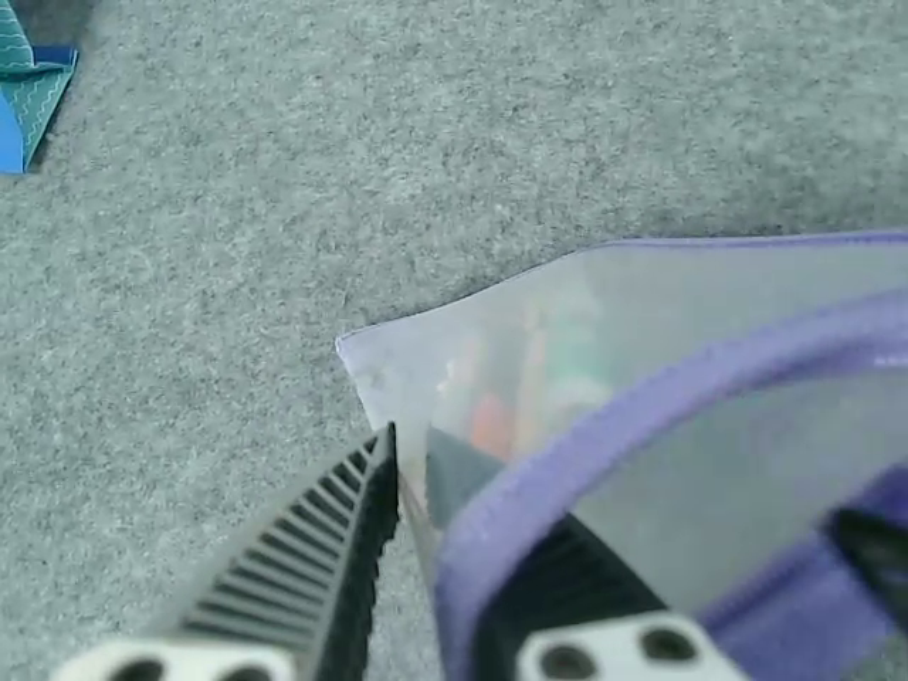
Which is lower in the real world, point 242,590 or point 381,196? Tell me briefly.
Point 381,196 is lower.
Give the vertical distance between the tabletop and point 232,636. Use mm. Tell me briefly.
It's 200 millimetres up.
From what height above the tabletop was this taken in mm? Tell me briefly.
The camera is at 278 millimetres.
